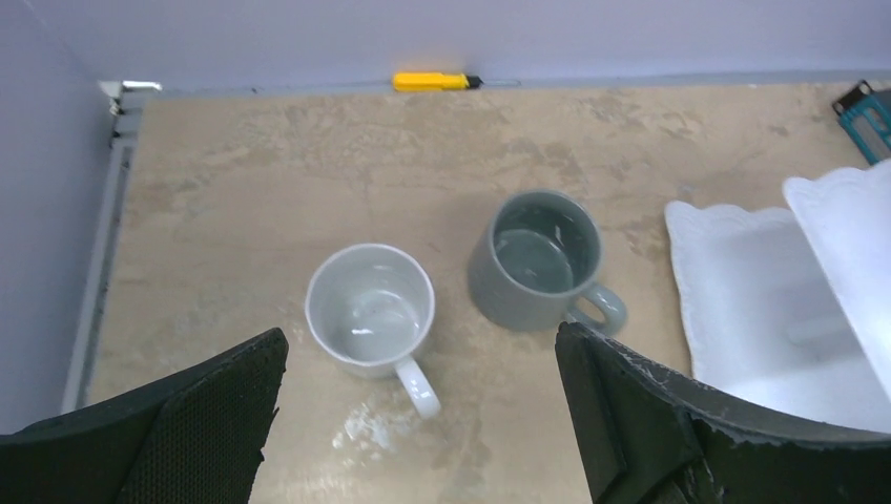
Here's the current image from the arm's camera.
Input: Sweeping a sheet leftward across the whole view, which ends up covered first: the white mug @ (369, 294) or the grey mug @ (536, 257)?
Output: the grey mug
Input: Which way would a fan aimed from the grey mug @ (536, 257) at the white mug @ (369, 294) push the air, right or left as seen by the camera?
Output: left
